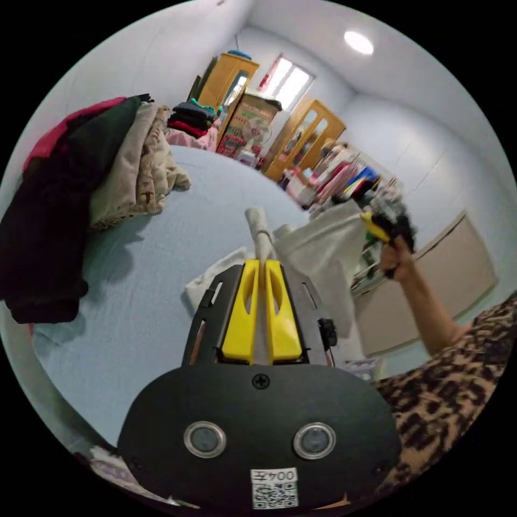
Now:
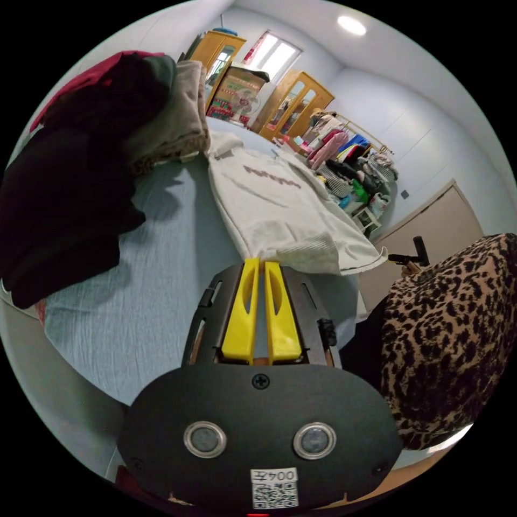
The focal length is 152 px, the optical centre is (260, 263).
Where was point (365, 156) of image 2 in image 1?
[373, 190]
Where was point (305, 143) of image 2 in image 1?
[314, 176]
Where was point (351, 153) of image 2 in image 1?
[359, 187]
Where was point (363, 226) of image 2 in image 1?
[367, 266]
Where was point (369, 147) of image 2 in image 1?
[378, 180]
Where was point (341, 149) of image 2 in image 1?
[349, 184]
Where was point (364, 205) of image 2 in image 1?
[369, 244]
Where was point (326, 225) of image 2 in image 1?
hidden
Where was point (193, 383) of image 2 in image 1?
on the gripper
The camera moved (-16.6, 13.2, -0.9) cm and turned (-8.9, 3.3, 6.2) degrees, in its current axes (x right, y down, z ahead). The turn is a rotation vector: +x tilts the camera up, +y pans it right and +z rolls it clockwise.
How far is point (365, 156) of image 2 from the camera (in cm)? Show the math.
Match in image 1: (373, 190)
Lens distortion: too large to triangulate
Estimated depth: about 168.4 cm
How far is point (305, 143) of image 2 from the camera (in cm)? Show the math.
Match in image 1: (314, 176)
Lens distortion: too large to triangulate
Estimated depth: about 234.6 cm
